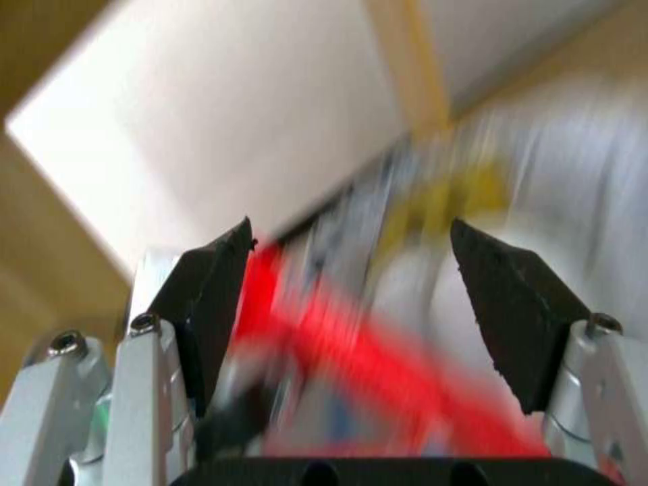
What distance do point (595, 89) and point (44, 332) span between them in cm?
80.2

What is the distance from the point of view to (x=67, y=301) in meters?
0.500

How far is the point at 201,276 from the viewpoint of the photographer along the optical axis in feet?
0.313

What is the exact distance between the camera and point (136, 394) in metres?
0.064

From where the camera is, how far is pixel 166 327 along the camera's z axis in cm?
8.1

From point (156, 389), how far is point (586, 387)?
0.095m

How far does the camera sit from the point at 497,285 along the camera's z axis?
0.103m

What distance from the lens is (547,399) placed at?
0.086 meters

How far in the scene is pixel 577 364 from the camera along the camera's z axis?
7.6 centimetres

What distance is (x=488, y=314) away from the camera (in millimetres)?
108

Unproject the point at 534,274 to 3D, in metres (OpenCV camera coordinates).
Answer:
(0.060, 0.007, 0.093)

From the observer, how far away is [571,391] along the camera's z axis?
0.078 meters

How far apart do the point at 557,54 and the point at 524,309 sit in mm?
584

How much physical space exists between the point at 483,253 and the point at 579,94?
1.558ft

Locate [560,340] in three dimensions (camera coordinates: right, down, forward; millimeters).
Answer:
(59, 18, 80)

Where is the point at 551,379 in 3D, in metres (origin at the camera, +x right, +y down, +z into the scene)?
(0.060, 0.027, 0.084)
